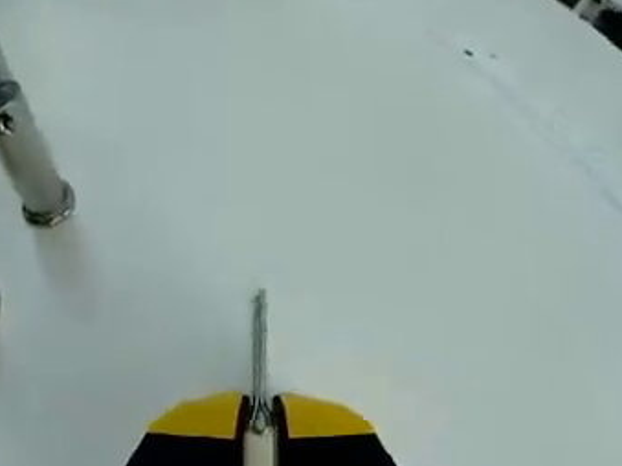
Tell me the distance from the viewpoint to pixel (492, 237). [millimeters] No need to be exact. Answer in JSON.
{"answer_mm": 183}
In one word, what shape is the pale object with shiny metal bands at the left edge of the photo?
Cylinder
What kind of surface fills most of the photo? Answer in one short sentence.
It is a plain, smooth, whitish surface.
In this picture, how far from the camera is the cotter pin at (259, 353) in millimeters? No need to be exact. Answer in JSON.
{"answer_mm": 129}
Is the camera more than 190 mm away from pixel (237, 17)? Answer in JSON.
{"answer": true}
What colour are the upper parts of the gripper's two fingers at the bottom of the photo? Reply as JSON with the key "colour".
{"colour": "yellow"}
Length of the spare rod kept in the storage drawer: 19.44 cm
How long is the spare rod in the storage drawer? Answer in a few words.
19.44 cm
